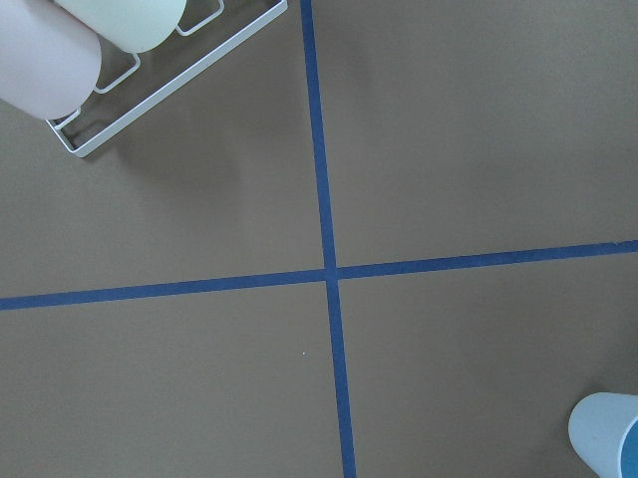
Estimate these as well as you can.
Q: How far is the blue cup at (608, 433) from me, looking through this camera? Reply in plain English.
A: The blue cup at (608, 433) sits about 12.3 inches away.
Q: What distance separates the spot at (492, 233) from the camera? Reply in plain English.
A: The camera is 15.1 inches from the spot at (492, 233).
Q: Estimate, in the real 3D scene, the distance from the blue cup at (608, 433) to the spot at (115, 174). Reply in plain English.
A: Around 16.8 inches, point to point.
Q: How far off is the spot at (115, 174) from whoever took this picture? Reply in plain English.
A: Looks like 15.7 inches.
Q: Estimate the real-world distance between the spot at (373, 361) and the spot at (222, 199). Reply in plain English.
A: They're about 7.3 inches apart.
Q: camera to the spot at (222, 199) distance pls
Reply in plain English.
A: It's about 15.5 inches away.
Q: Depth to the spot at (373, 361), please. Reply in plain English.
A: The spot at (373, 361) sits about 14.8 inches away.
